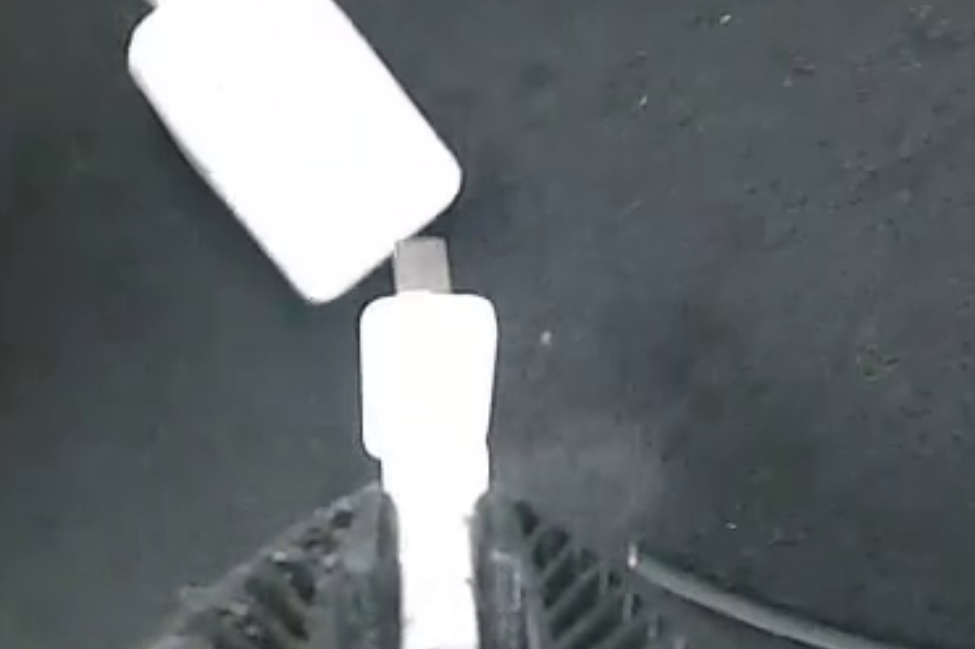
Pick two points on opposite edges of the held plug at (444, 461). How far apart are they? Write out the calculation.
True span: about 1.3 cm
Endpoints: (379, 461), (490, 461)
Span in the image = 490 - 379 = 111 px
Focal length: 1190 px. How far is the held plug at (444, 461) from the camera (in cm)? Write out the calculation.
Distance from the camera = focal length * true span / span in the image = 1190 * 1.3 / 111 = 13.9 cm
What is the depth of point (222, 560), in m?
0.21
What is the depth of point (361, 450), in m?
0.21
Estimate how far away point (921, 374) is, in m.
0.21
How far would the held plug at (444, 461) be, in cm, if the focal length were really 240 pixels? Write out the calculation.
Distance from the camera = focal length * true span / span in the image = 240 * 1.3 / 111 = 2.8 cm
